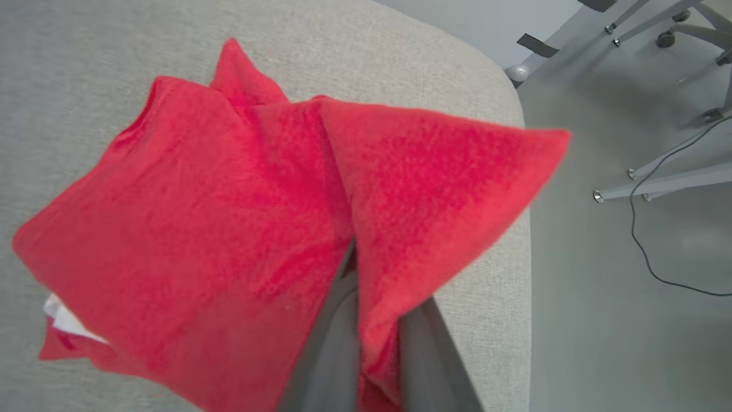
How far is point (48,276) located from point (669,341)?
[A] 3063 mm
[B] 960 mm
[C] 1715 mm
C

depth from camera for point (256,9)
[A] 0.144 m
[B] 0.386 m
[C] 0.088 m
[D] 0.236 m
D

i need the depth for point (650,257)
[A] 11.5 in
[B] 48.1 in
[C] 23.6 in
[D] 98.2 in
B

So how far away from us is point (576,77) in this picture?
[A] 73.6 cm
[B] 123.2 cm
B

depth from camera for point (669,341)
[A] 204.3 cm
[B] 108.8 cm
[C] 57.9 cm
B

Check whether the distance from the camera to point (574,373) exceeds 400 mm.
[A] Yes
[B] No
A

